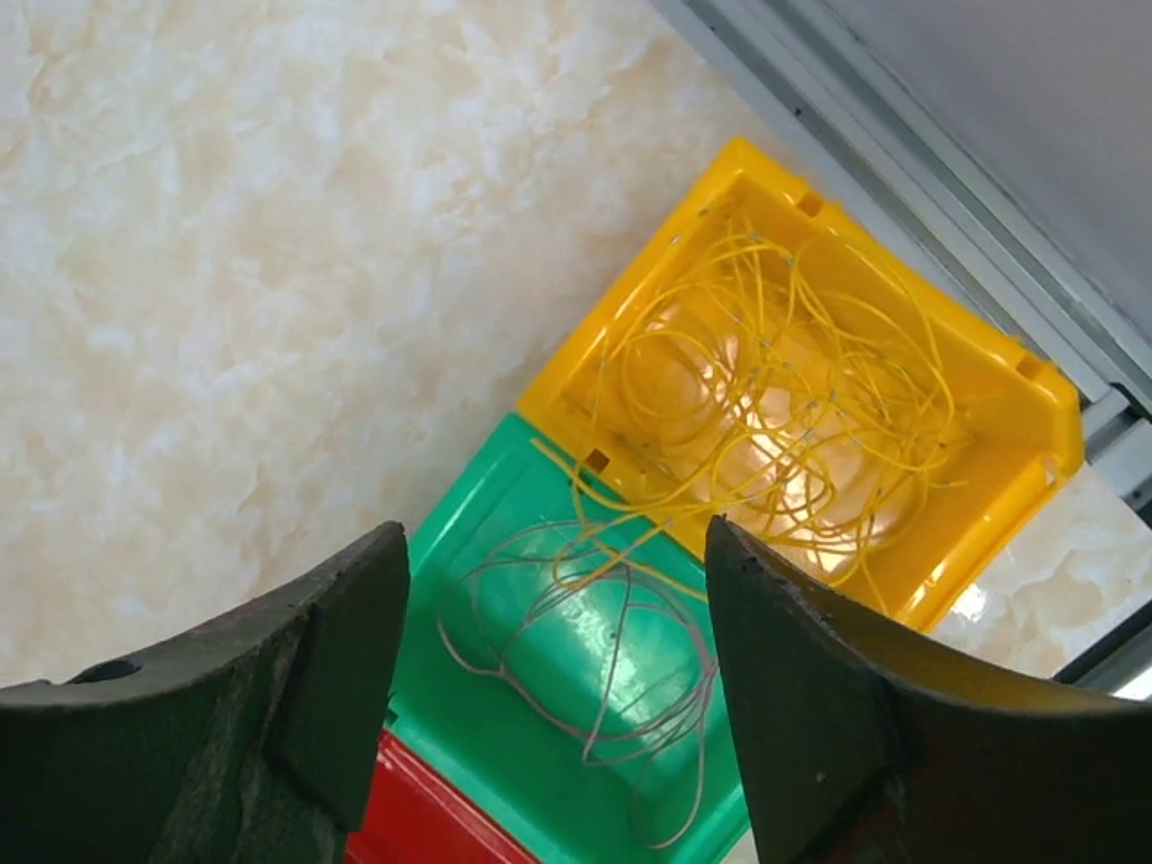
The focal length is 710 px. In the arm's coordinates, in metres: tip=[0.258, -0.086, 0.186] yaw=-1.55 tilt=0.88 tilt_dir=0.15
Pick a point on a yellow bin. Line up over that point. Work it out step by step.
Yellow bin: pixel (666, 350)
Going straight down, the gripper lands at: (602, 497)
Offset right in the image ≈ 0.021 m
Offset up in the image ≈ 0.059 m
Image right, in the arm's axes = (cos(yaw), sin(yaw)) = (cos(-1.55), sin(-1.55)) = (0.021, -1.000)
Image up, in the arm's axes = (-sin(yaw), cos(yaw)) = (1.000, 0.021)
Move = offset right × image right + offset up × image up = 0.021 × (0.021, -1.000) + 0.059 × (1.000, 0.021) = (0.059, -0.020) m
Target = tip + move = (0.258, -0.086) + (0.059, -0.020) = (0.317, -0.106) m
Distance to move = √(0.059² + (-0.020)²) = 0.062 m
Lined up before moving (within 0.02 m)? 0.062 ≥ 0.02, so no
